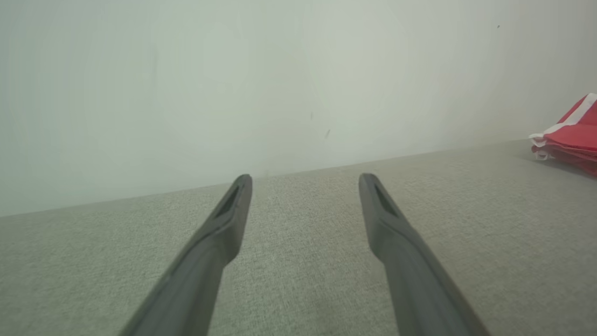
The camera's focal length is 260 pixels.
Report the depth value at the pale wall at pixel (227, 77). -> 414 mm
Please tell me the depth of the spot at pixel (281, 268) as seen from the camera. -> 170 mm
what depth is the spot at pixel (27, 56) at -> 330 mm
Is the spot at pixel (212, 84) less than 800 mm from the camera? Answer yes or no. -> Yes
Camera distance of the spot at pixel (503, 332)? -> 128 mm
If you stretched a string from the spot at pixel (212, 84) straight to the pale wall at pixel (227, 77), how long would it be? -> 26 mm
Compute the norm of the vector from the spot at pixel (297, 227) to the spot at pixel (429, 110). -> 475 mm
Does the spot at pixel (263, 27) or the spot at pixel (429, 110) sit farther from the camera? -> The spot at pixel (429, 110)
